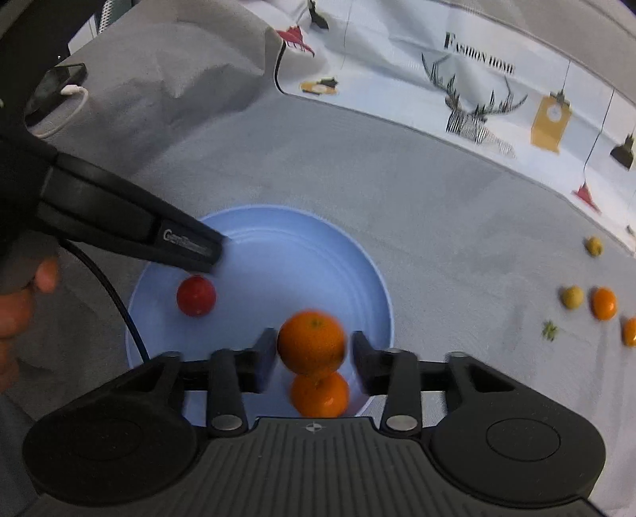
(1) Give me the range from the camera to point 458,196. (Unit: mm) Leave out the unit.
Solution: 308
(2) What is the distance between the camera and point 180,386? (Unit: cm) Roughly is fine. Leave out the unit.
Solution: 8
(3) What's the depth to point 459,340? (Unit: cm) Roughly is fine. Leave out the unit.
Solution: 22
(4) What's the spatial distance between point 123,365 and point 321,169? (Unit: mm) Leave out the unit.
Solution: 273
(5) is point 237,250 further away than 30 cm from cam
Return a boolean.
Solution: False
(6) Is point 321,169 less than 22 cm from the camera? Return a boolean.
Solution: False
